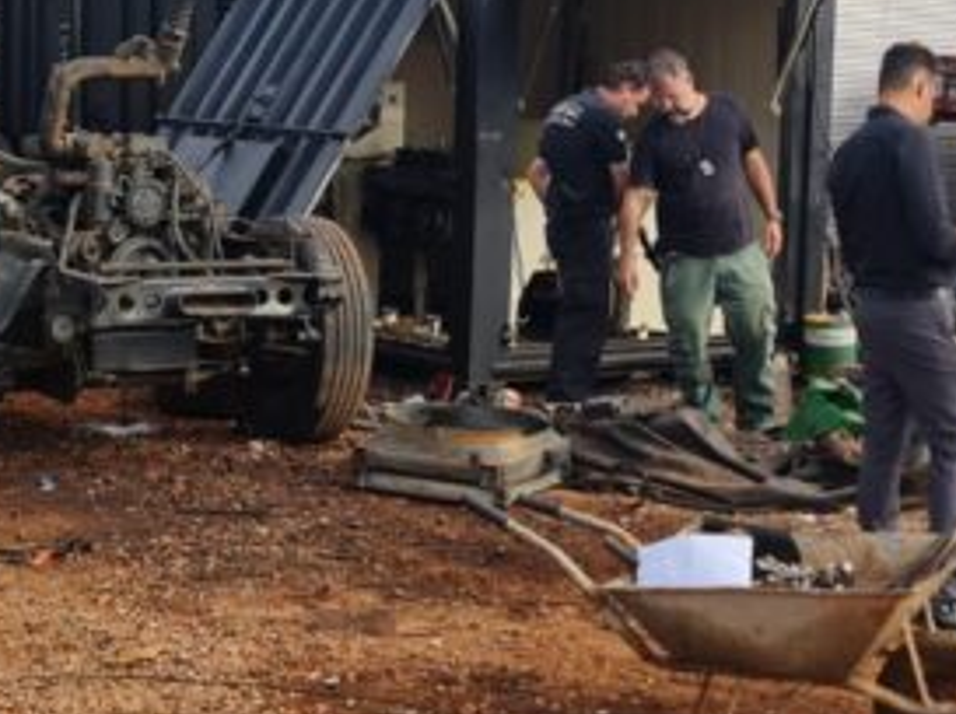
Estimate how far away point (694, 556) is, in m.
5.152
